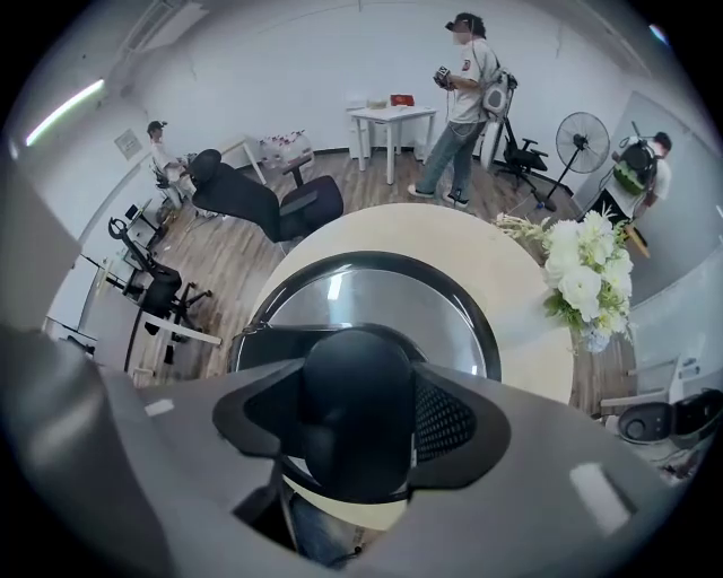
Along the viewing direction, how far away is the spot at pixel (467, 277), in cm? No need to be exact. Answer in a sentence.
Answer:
The spot at pixel (467, 277) is at a depth of 45 cm.
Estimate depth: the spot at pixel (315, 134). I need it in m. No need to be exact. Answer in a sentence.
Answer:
The distance from the camera to the spot at pixel (315, 134) is 2.11 m.
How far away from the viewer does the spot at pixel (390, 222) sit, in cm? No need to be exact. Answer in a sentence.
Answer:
The estimated depth of the spot at pixel (390, 222) from the camera is 58 cm.
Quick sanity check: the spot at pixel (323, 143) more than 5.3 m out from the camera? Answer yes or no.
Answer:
no
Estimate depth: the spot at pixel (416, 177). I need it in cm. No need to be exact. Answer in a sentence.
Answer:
The distance between the lens and the spot at pixel (416, 177) is 188 cm.
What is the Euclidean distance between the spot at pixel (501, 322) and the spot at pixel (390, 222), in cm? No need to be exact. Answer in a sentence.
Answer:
Measured point to point, the spot at pixel (501, 322) and the spot at pixel (390, 222) are 47 cm apart.
